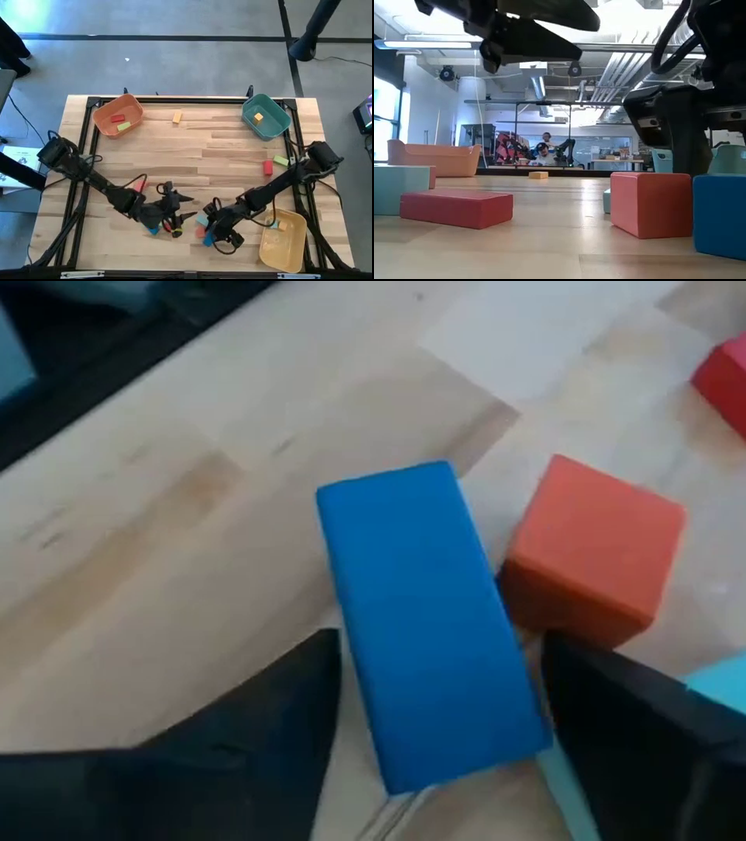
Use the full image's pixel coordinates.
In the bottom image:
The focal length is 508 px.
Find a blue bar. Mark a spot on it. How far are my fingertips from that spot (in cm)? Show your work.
Where the fingertips would meet: pixel (451, 649), depth: about 10.9 cm
Blue bar: pixel (429, 647), depth: about 8.7 cm
Ahead = object depth - fingertip depth = 8.7 - 10.9 = -2.2 cm
Right of the fingertips: about -0.6 cm
Down from the fingertips: about -0.4 cm
Distance = sqrt(ahead^2 + right^2 + down^2) = sqrt((-2.2)^2 + (-0.6)^2 + (-0.4)^2) = 2.3 cm
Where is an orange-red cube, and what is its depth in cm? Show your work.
Position in the image: (596, 561)
Opposite edges: (515, 531), (664, 590)
Span in pixels = sqrt((664 - 515)^2 + (590 - 531)^2) = 160 px
Actual span: about 2.9 cm
Distance from the camera = focal length * actual span / span in pixels = 508 * 2.9 / 160 = 9.2 cm
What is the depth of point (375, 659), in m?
0.086
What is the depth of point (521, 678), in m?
0.086
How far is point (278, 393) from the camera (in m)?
0.145
